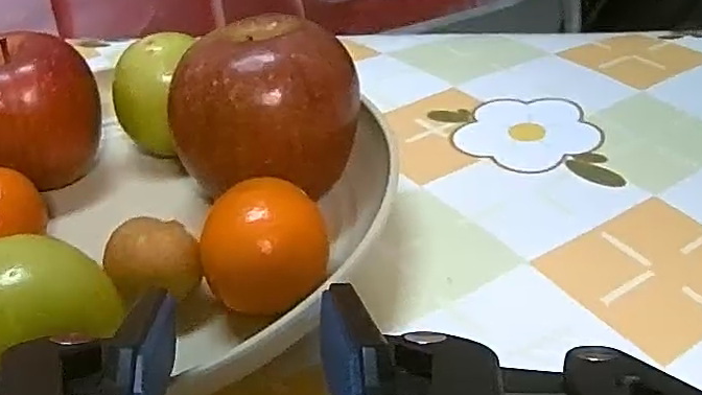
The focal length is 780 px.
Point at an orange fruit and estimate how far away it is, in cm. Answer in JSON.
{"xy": [266, 231], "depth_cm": 19.8}
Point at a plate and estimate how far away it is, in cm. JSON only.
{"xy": [138, 180], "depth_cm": 28.7}
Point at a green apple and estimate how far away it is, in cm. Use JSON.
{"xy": [22, 287], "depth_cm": 17.3}
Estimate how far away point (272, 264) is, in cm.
19.5
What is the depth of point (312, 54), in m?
0.232
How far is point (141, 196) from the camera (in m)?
0.275
